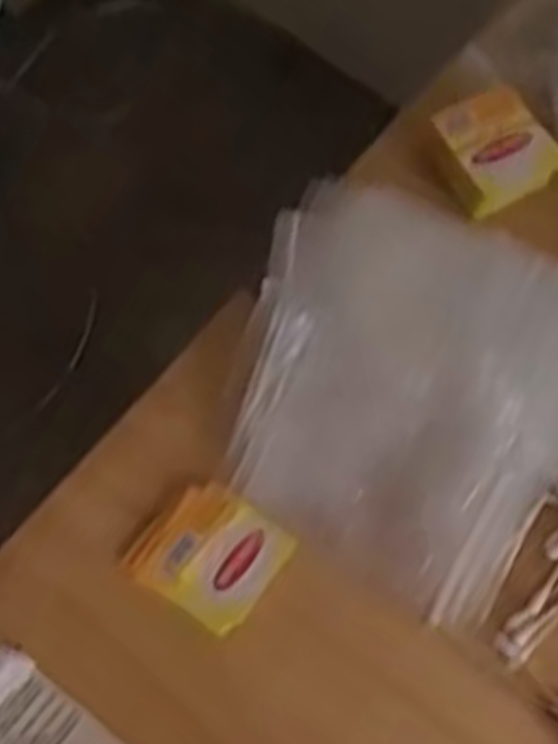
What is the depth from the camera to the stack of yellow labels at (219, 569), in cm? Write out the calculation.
Edge pixels: (156, 516), (262, 594)
Real size across the view ≈ 5.1 cm
Size in pixels = √((262 - 156)² + (594 - 516)²) = 132 px
Focal length ≈ 1230 px
Distance from the camera = focal length · real size / size in pixels = 1230 · 5.1 / 132 = 47.5 cm
